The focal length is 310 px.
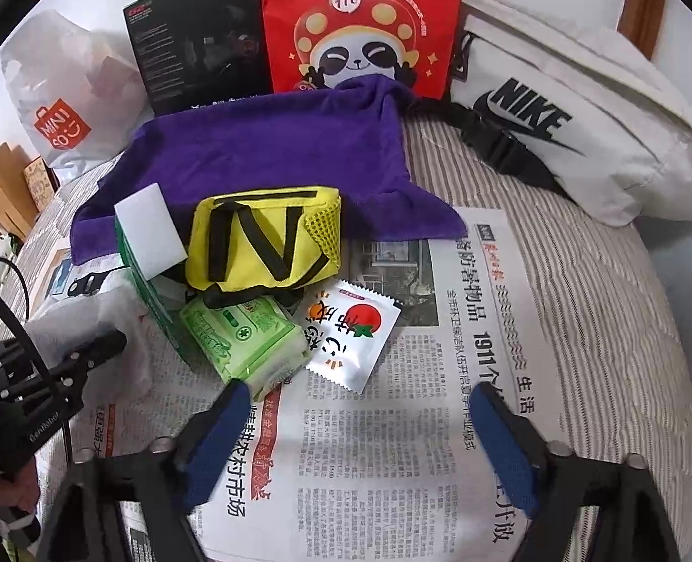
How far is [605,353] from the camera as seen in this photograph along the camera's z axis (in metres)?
0.173

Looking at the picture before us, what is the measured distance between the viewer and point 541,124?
0.241 meters

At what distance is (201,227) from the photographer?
0.618 ft

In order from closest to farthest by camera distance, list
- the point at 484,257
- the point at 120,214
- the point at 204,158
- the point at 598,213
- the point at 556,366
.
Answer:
the point at 120,214 < the point at 556,366 < the point at 484,257 < the point at 598,213 < the point at 204,158

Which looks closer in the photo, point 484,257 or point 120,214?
point 120,214

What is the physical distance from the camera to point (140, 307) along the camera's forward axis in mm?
200

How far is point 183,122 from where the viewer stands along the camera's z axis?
13.36 inches

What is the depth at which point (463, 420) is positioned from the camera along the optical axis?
0.154m

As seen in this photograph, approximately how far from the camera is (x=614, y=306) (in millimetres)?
195

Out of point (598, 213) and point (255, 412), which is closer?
point (255, 412)

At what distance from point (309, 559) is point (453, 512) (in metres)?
0.082

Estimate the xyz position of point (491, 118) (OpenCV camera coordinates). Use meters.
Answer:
(0.162, -0.189, 0.284)

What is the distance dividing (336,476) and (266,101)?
0.396 m

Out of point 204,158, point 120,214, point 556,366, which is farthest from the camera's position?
point 204,158

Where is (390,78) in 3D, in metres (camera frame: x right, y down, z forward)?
(0.048, -0.236, 0.296)

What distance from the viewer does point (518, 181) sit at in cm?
28.2

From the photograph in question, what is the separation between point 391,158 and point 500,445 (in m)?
0.230

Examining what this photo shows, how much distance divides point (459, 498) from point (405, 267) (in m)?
0.158

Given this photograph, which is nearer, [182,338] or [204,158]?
[182,338]

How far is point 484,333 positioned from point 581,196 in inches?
8.50

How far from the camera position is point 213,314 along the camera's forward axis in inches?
6.92

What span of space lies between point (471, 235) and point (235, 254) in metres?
0.182

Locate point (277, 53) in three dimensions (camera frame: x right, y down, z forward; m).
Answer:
(-0.091, -0.296, 0.308)
